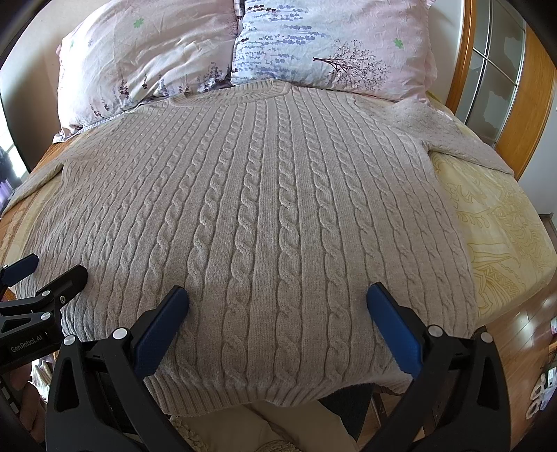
Answer this for the image: pixel (132, 314) closer to the camera than pixel (251, 119)?
yes
camera to pixel (157, 152) distance pls
In metres, please. Round it.
0.20 m
Please compare pixel (389, 62) and pixel (434, 211) and say which is nearer to the camera.
pixel (434, 211)
Tell me the distance between pixel (389, 62) and pixel (176, 252). In metres, please. Round it.
0.44 m
Work out how far pixel (176, 252) is from the camera's viewpoint. In metres, please. Round it.
0.12 m
Estimate, in the real 3D scene, the distance from pixel (434, 211) to pixel (132, 314). In metres, please. Round it.
0.23 m
